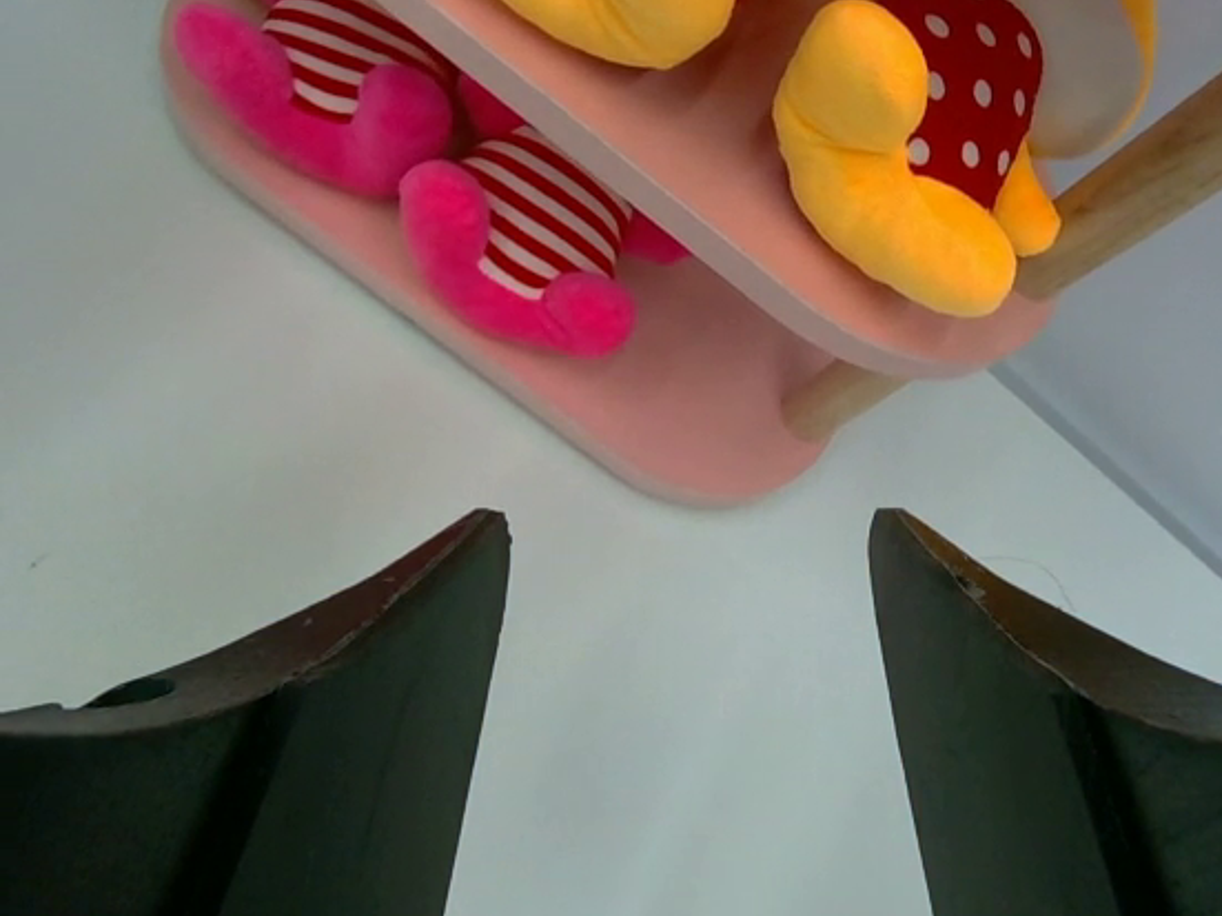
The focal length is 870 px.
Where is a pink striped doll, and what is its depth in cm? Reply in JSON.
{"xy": [515, 233], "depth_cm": 37.6}
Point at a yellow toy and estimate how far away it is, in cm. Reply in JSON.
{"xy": [999, 49], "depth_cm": 26.8}
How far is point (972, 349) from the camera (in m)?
0.31
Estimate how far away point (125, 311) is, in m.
0.37
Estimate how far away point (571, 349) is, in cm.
38.6
